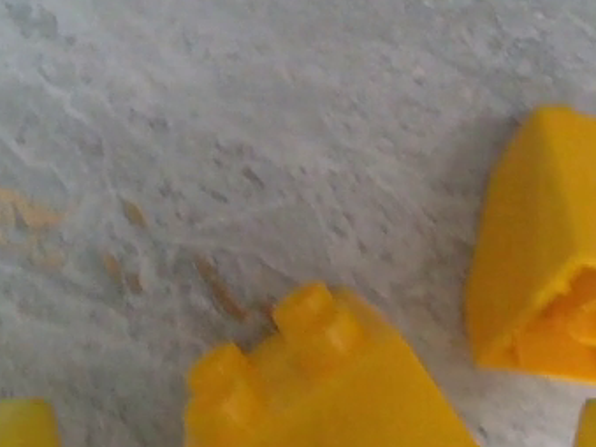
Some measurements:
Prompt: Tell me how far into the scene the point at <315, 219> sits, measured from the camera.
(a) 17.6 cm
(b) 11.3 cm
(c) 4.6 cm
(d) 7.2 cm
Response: b

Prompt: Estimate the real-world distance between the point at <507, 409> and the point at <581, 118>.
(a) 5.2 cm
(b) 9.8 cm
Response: a

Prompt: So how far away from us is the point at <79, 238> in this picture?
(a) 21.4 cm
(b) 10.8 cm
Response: b

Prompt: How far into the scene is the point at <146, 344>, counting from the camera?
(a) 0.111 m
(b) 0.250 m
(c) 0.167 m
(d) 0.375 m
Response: a

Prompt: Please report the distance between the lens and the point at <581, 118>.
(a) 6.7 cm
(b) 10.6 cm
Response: b

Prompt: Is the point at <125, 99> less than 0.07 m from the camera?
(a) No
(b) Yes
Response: a

